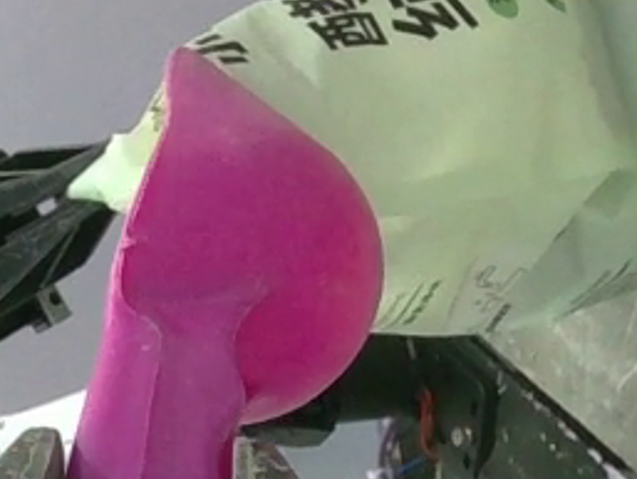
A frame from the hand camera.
Question: Of the two, the spot at (157, 80) and the spot at (464, 256), which one is farther back?
Answer: spot at (157, 80)

Question: Of the two, the spot at (593, 3) and the spot at (122, 31), which one is farther back?
Answer: spot at (122, 31)

Question: Of the two, the spot at (588, 192) and the spot at (169, 152), which one is farther back?
Answer: spot at (588, 192)

